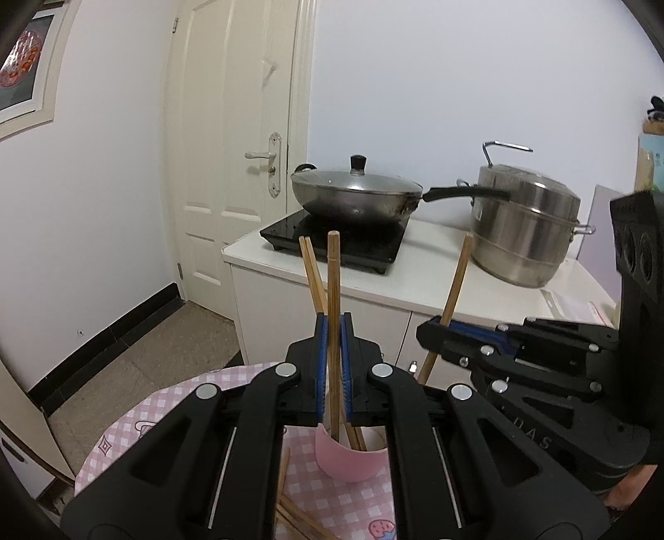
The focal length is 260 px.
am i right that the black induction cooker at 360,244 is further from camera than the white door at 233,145 No
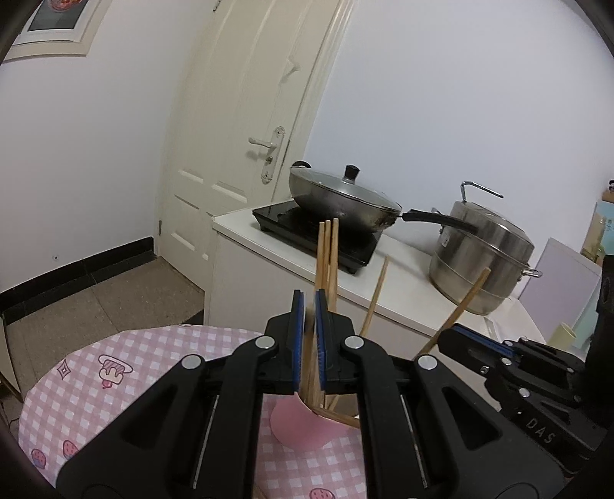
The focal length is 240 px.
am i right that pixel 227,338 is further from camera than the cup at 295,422 Yes
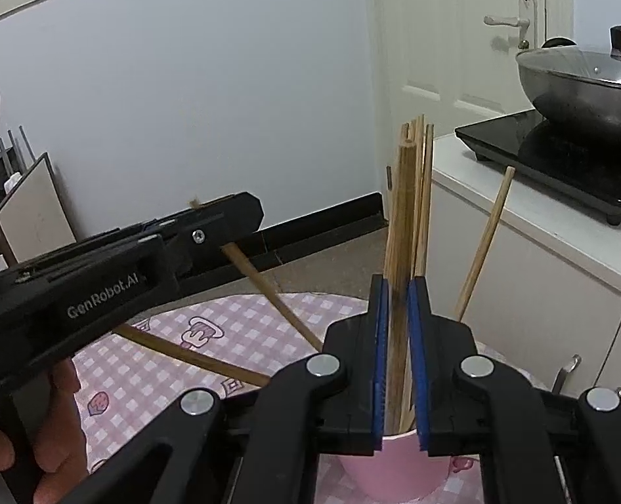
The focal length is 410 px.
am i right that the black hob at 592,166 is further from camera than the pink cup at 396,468 Yes
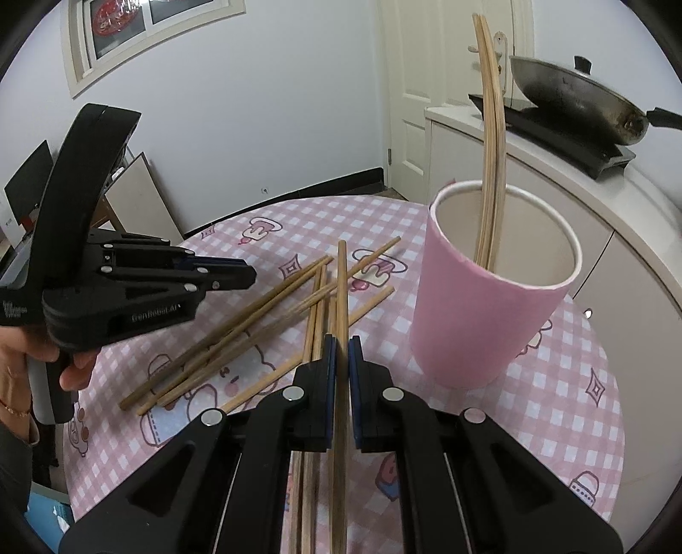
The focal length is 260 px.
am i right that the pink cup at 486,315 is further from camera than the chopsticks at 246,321 No
